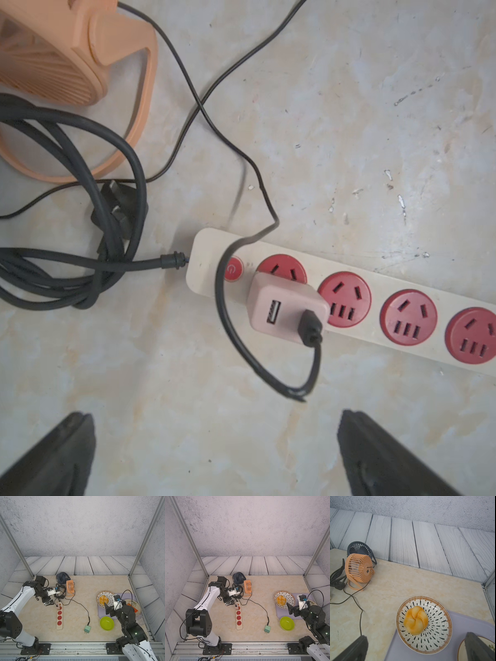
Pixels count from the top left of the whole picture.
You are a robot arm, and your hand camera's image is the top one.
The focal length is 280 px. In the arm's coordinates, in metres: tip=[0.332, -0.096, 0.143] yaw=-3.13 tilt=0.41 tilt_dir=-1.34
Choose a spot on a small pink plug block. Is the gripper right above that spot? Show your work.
Small pink plug block: pixel (284, 313)
Spot straight below the gripper: (224, 317)
Error right in the image ≈ 0.035 m
Error up in the image ≈ 0.021 m
Image right, in the arm's axes = (cos(yaw), sin(yaw)) = (cos(-3.13), sin(-3.13)) = (-1.000, -0.012)
Image up, in the arm's axes = (-sin(yaw), cos(yaw)) = (0.012, -1.000)
Move = error right * image right + error up * image up = 0.035 * (-1.000, -0.012) + 0.021 * (0.012, -1.000) = (-0.035, -0.021) m
Goal = tip + move = (0.332, -0.096) + (-0.035, -0.021) = (0.297, -0.117) m
Length of the move = sqrt((-0.035)^2 + (-0.021)^2) = 0.041 m
Lined up (within 0.02 m)? 0.041 >= 0.02, so no
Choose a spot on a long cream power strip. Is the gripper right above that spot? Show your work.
Long cream power strip: pixel (376, 307)
Spot straight below the gripper: (224, 317)
Error right in the image ≈ 0.106 m
Error up in the image ≈ 0.015 m
Image right, in the arm's axes = (cos(yaw), sin(yaw)) = (cos(-3.13), sin(-3.13)) = (-1.000, -0.012)
Image up, in the arm's axes = (-sin(yaw), cos(yaw)) = (0.012, -1.000)
Move = error right * image right + error up * image up = 0.106 * (-1.000, -0.012) + 0.015 * (0.012, -1.000) = (-0.106, -0.016) m
Goal = tip + move = (0.332, -0.096) + (-0.106, -0.016) = (0.226, -0.112) m
Length of the move = sqrt((-0.106)^2 + (-0.016)^2) = 0.107 m
Lined up (within 0.02 m)? 0.107 >= 0.02, so no
